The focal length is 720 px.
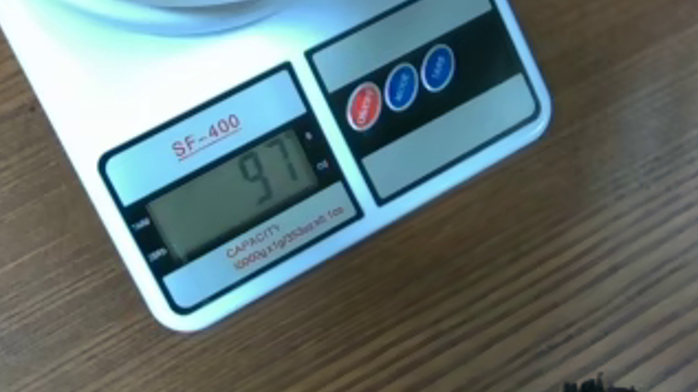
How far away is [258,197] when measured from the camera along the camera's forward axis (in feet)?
0.732

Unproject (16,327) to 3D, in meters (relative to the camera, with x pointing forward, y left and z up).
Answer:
(0.219, 0.106, -0.042)

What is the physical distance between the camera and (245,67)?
0.219 meters

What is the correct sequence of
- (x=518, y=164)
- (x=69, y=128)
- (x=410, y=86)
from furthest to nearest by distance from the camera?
(x=518, y=164), (x=410, y=86), (x=69, y=128)

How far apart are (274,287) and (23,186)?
0.287ft

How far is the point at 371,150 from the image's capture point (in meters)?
0.235

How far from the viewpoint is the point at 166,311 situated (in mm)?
216

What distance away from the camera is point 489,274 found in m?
0.265

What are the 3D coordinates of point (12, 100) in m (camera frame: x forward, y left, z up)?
(0.220, 0.110, 0.031)

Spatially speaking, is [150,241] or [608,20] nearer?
[150,241]

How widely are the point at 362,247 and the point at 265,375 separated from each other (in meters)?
0.054

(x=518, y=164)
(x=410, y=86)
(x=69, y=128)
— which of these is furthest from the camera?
(x=518, y=164)

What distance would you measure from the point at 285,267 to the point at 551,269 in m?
0.103

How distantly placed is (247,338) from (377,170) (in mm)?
71

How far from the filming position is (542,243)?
0.271 m

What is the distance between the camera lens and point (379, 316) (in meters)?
0.253

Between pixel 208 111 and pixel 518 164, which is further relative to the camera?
pixel 518 164

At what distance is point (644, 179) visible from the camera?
0.283 m

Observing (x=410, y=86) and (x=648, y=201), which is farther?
(x=648, y=201)

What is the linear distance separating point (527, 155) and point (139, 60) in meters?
0.144

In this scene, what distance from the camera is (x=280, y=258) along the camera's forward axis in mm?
227

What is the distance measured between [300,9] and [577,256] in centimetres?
13.6

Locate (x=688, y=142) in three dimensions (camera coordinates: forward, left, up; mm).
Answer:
(289, -128, 21)
